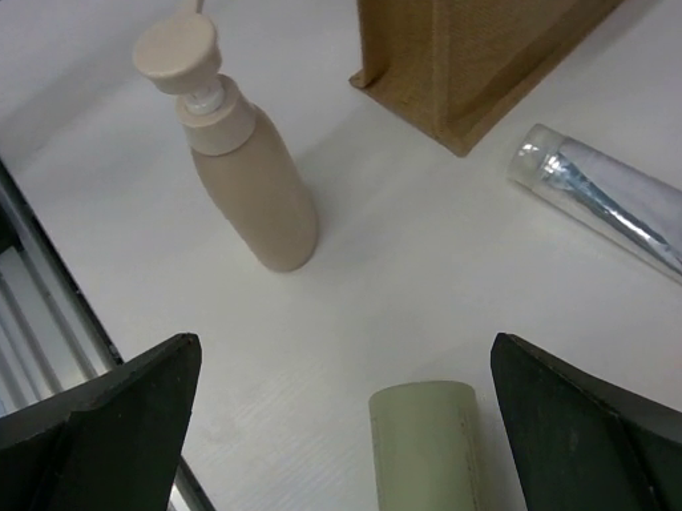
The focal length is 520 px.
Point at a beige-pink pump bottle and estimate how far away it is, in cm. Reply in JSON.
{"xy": [245, 173], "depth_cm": 33.5}
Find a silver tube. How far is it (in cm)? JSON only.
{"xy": [650, 213], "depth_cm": 38.0}
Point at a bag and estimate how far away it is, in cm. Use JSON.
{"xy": [477, 47], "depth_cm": 39.6}
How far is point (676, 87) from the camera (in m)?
0.45
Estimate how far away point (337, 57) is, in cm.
53.3
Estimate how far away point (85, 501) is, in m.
0.09
